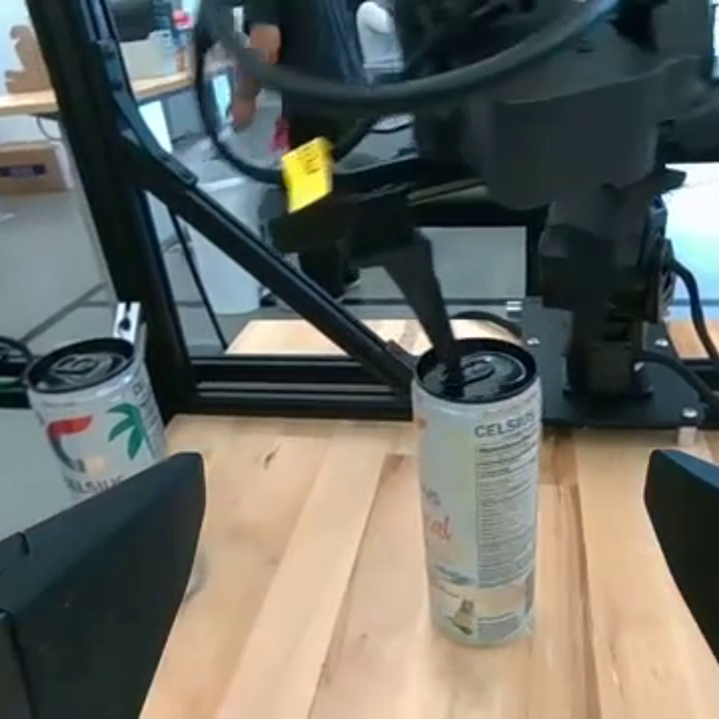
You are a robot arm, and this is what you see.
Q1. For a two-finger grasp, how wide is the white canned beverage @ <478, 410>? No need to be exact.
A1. 51 mm.

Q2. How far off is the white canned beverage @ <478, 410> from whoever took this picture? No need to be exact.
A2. 264 mm.

